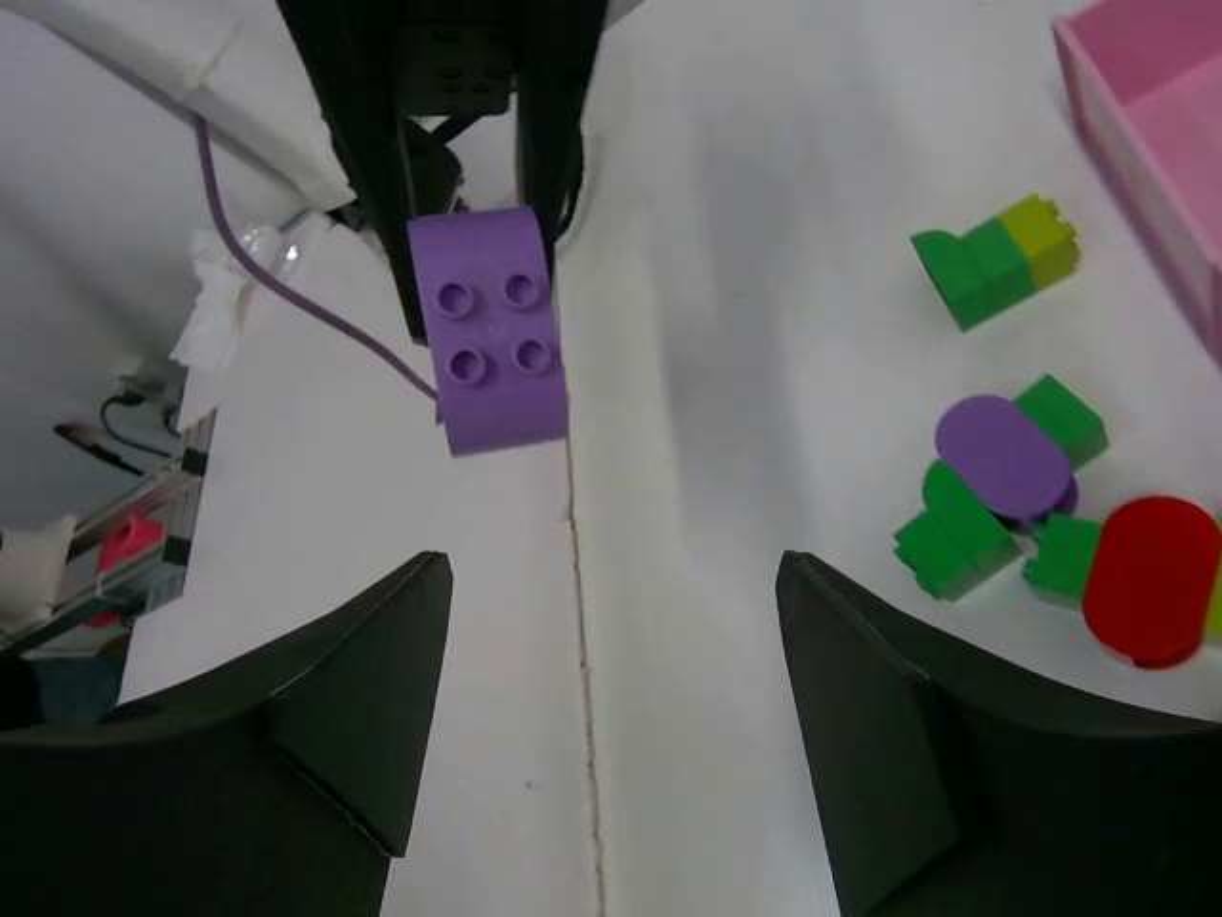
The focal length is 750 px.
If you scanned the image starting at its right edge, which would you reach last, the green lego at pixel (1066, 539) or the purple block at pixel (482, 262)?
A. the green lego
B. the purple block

B.

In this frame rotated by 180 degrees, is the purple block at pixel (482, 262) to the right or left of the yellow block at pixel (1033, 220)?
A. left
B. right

B.

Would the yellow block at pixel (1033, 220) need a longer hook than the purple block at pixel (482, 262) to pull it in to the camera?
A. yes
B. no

A.

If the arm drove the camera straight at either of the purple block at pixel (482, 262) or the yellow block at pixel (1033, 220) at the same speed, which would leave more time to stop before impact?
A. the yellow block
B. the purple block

A.

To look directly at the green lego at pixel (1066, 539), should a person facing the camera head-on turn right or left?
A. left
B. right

A.

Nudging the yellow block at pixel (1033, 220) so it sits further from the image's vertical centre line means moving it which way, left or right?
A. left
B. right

B.

